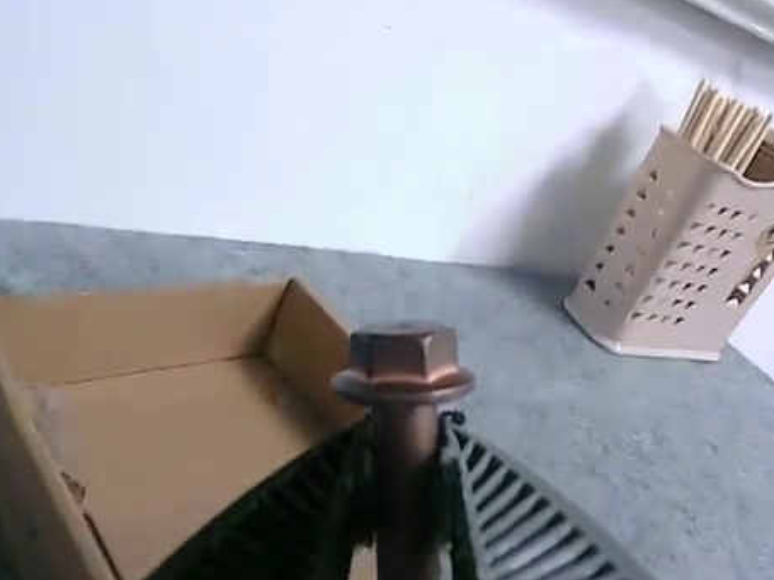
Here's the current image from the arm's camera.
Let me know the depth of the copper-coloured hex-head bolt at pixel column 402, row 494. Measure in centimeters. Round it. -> I'd say 12 centimeters.
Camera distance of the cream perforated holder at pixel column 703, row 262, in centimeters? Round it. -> It's 59 centimeters away.
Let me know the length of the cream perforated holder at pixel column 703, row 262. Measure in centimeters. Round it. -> 22 centimeters, roughly.
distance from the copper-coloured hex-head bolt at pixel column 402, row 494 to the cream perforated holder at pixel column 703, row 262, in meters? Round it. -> ~0.52 meters
